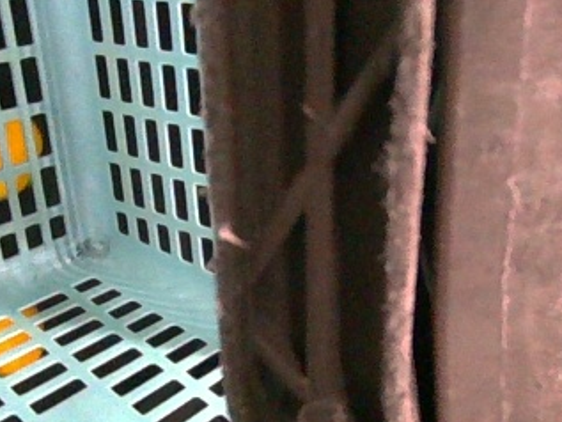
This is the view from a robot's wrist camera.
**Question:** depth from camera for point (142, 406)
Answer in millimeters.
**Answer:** 295

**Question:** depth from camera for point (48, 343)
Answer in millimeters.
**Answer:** 333

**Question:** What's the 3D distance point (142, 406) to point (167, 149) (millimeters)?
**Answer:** 119

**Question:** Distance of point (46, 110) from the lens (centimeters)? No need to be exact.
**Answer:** 35

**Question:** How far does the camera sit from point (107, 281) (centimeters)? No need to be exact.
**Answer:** 37

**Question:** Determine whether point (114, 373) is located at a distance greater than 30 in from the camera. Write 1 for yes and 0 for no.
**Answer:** 0

